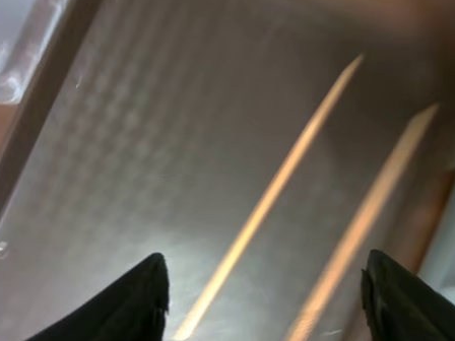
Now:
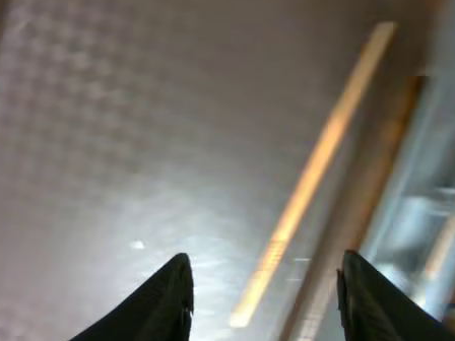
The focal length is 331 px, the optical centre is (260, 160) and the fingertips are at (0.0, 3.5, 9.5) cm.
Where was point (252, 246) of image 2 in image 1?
[280, 317]
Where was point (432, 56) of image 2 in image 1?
out of view
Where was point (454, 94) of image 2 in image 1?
out of view
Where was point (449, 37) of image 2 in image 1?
out of view
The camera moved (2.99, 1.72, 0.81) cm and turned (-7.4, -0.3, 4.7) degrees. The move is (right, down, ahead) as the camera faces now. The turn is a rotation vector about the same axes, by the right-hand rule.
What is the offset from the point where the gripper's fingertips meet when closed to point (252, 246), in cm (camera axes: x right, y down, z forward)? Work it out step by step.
Same point in image 1: (280, 317)
Lens distortion: small
Corrected for the turn = (280, 317) rotated by (7.4, 0.3, -4.7) degrees = (291, 265)
Shift in x = 291 - 252 = 39 px
Pixels from centre = 291 - 260 = 31 px
Depth = (focal length * move right - pixels from centre * move ahead) / shift = (331 * 2.99 - 31 * 0.81) / 39 = (989.69 - 25.11) / 39 = 964.58 / 39 = 24.7 cm
Right of the camera = (x - centre x) * depth / focal length = (252 - 260) * 24.7 / 331 = -0.6 cm
Down from the camera = (y - centre y) * depth / focal length = (246 - 160) * 24.7 / 331 = 6.4 cm
From the fingertips = (right, down, depth) - fingertips = (-0.6, 6.4, 24.7) - (0.0, 3.5, 9.5) = (-0.6, 2.9, 15.2) cm
Between the fingers? no
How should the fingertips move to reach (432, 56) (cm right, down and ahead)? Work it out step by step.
Same point in image 1: out of view, so can't triangulate
Estimated depth ≈ 21.6 cm
Right of the camera ≈ 11.4 cm
Down from the camera ≈ -6.8 cm
From the fingertips = (right, down, depth) - fingertips = (11.4, -6.8, 21.6) - (0.0, 3.5, 9.5) = (11.4, -10.3, 12.1) cm
Between the fingers? no
